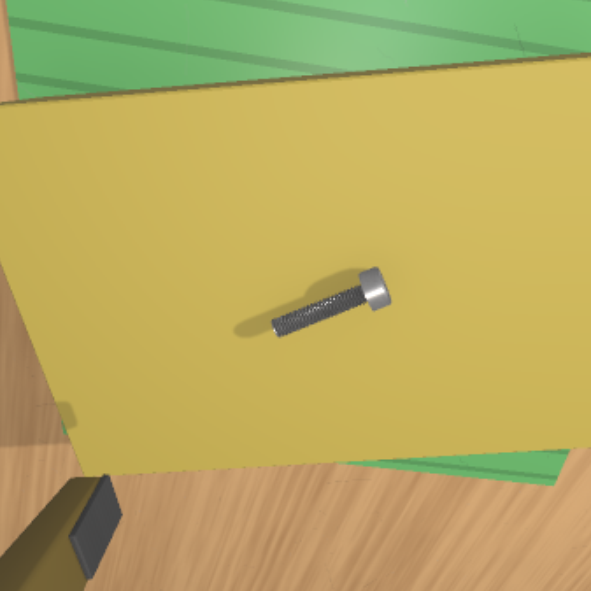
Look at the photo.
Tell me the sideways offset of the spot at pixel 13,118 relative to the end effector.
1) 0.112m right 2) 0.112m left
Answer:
2
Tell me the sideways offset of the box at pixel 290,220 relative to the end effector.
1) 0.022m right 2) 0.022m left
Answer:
2
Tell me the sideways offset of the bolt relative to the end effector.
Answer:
0.005m left
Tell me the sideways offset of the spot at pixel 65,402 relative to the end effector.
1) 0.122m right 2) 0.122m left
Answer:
2
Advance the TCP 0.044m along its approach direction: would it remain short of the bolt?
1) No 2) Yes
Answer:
2
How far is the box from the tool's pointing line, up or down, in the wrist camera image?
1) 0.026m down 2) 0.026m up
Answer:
2
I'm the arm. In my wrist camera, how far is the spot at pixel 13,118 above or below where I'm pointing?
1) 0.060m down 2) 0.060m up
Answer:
2
